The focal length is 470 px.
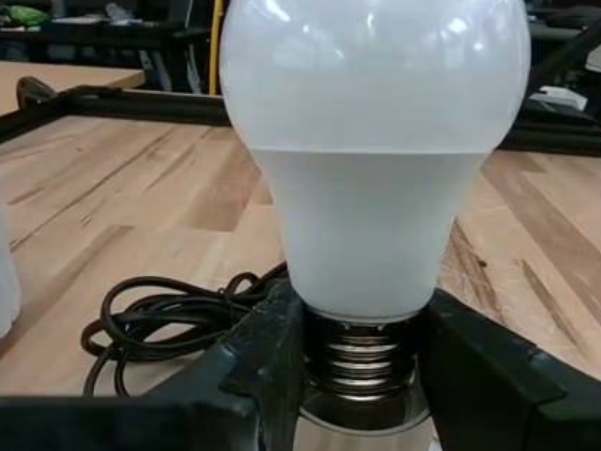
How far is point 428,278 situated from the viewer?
0.296 ft

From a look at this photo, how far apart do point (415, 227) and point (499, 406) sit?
0.031 metres

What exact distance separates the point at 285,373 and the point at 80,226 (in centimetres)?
29.0

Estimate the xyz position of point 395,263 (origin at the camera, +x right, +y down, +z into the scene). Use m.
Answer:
(0.017, 0.007, 0.085)

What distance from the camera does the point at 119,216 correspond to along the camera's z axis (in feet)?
1.119

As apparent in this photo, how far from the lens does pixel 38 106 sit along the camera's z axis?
21.94 inches

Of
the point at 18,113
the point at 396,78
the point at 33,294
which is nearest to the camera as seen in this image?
the point at 396,78

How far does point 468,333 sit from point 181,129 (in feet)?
1.726

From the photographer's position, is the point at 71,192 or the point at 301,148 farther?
the point at 71,192

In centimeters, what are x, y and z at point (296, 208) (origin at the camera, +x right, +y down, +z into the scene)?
(-0.1, -0.3, 8.4)

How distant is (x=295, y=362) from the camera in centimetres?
8.6

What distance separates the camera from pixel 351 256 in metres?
0.084

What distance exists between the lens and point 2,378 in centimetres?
19.6

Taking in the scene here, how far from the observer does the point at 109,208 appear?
35.0cm

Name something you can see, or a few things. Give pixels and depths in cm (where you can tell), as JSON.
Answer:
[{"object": "bulb", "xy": [370, 130], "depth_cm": 7.0}, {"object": "coiled black cord", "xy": [176, 312]}]

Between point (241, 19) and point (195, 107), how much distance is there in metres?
0.542

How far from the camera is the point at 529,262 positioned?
0.310 m
